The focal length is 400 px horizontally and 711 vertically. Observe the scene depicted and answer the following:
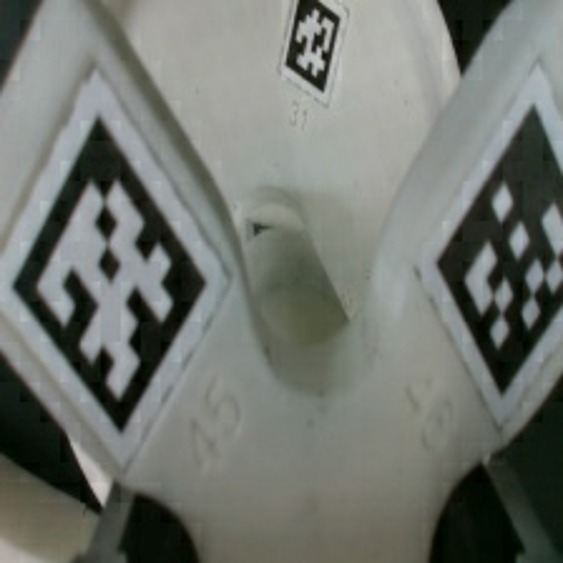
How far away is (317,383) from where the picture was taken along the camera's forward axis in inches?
2.69

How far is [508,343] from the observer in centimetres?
6.6

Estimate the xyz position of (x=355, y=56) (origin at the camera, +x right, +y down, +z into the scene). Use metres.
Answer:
(0.033, -0.058, 0.187)

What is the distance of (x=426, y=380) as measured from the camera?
0.07m

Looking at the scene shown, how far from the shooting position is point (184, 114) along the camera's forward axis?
180mm

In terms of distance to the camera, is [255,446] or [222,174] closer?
[255,446]

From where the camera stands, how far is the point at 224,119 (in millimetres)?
183

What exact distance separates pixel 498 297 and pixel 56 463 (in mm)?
204

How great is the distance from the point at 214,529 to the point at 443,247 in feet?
0.15

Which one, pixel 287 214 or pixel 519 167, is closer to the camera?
pixel 519 167

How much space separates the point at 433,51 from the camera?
18.7 centimetres

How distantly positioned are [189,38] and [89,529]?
5.60 inches

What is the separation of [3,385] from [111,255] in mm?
174

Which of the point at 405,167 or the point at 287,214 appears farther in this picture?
the point at 405,167

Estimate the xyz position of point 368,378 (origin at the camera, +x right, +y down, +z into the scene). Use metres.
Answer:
(0.014, 0.009, 0.065)

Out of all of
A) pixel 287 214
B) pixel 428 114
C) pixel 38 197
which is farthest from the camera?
pixel 428 114

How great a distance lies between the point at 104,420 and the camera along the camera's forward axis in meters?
0.06

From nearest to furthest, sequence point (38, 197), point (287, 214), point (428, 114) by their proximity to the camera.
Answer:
point (38, 197) < point (287, 214) < point (428, 114)

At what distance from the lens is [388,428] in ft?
0.22

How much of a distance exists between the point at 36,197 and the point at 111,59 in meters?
0.01

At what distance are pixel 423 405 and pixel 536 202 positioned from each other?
0.082ft

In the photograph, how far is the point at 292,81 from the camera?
18.5 centimetres

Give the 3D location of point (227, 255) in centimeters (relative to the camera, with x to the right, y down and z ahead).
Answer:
(-0.9, -0.2, 5.9)
